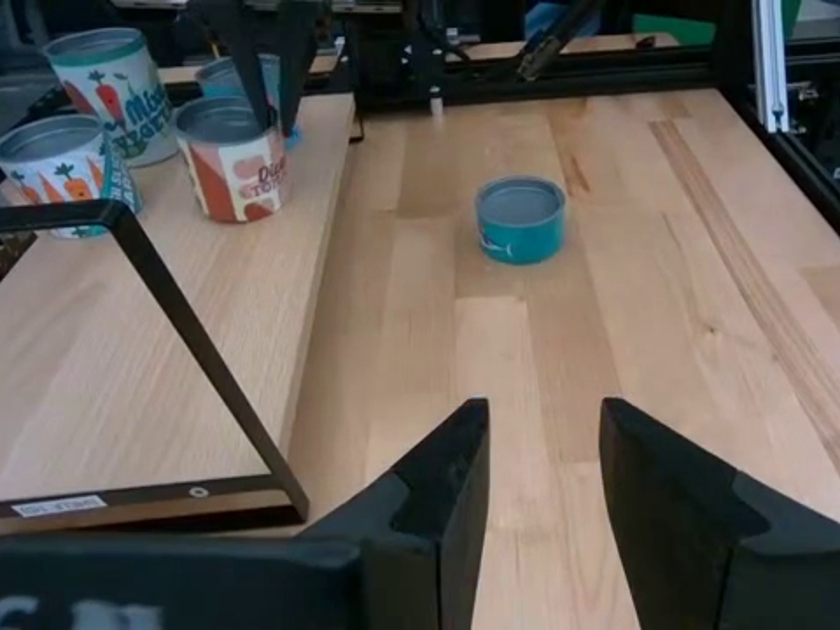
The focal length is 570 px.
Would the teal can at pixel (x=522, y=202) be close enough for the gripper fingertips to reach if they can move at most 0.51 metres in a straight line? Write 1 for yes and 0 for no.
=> 1
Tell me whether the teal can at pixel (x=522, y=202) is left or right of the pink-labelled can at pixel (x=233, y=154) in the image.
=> right
